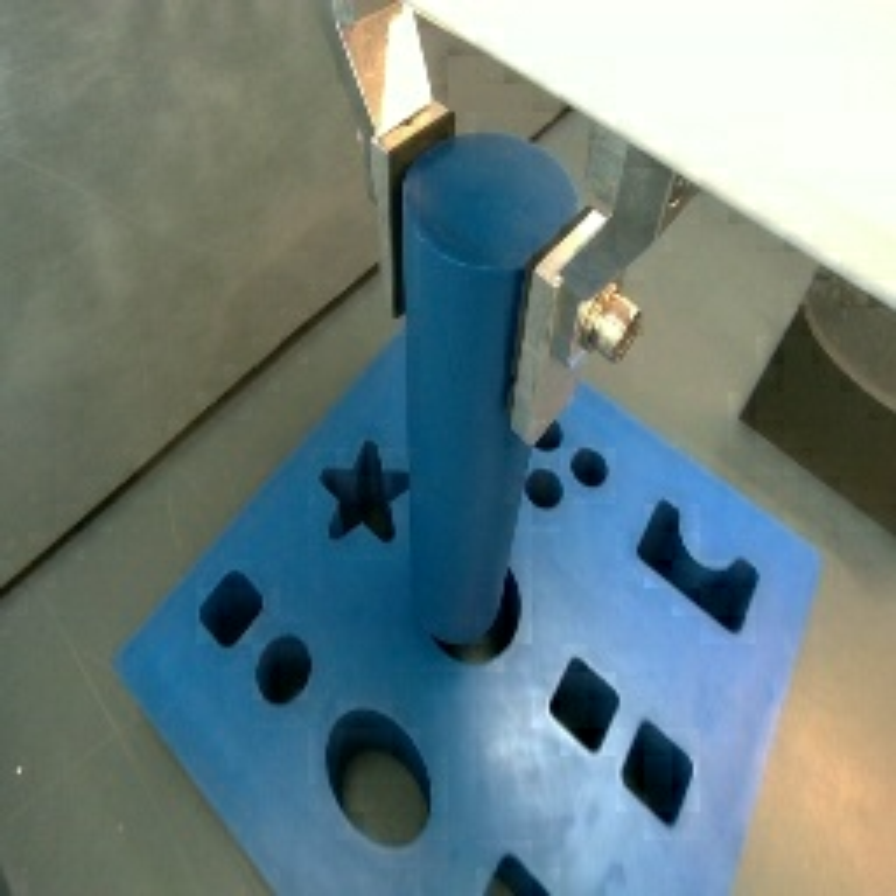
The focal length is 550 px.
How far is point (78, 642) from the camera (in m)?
0.280
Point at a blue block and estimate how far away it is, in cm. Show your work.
Position in the image: (621, 740)
Edges: (192, 571), (771, 736)
Size in pixels = √((771 − 192)² + (736 − 571)²) = 602 px
Real size ≈ 25.1 cm
Depth = focal length × real size ÷ size in pixels = 550 × 25.1 ÷ 602 = 22.9 cm
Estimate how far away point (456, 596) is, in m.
0.196
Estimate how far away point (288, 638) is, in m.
0.235
